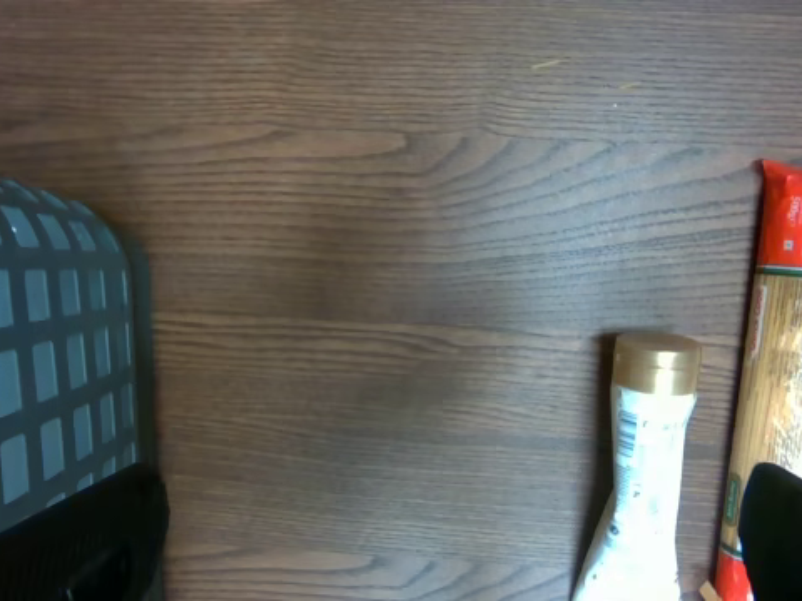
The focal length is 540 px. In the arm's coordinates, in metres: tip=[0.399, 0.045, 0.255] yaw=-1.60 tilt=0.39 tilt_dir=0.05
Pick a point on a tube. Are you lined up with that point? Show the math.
Tube: at (630, 561)
Going straight down, the gripper lands at: (457, 327)
Error right in the picture ~ 0.106 m
Error up in the picture ~ -0.133 m
Picture right, in the arm's axes = (cos(yaw), sin(yaw)) = (cos(-1.60), sin(-1.60)) = (-0.029, -1.000)
Picture up, in the arm's axes = (-sin(yaw), cos(yaw)) = (1.000, -0.029)
Move = error right * picture right + error up * picture up = 0.106 * (-0.029, -1.000) + (-0.133) * (1.000, -0.029) = (-0.136, -0.102) m
New position = tip + move = (0.399, 0.045) + (-0.136, -0.102) = (0.263, -0.057) m
Length of the move = sqrt((-0.136)**2 + (-0.102)**2) = 0.170 m
Lined up (within 0.02 m)? 0.170 >= 0.02, so no
